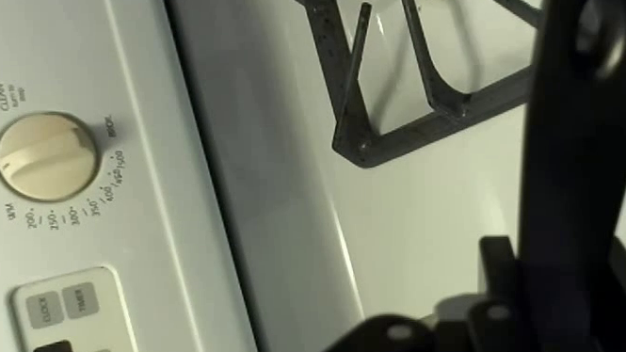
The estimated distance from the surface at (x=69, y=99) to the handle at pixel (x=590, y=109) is 0.405 meters.
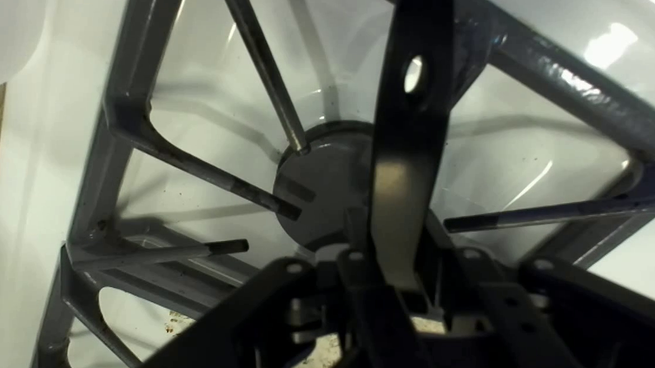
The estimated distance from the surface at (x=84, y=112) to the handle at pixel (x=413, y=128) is 0.172 meters.
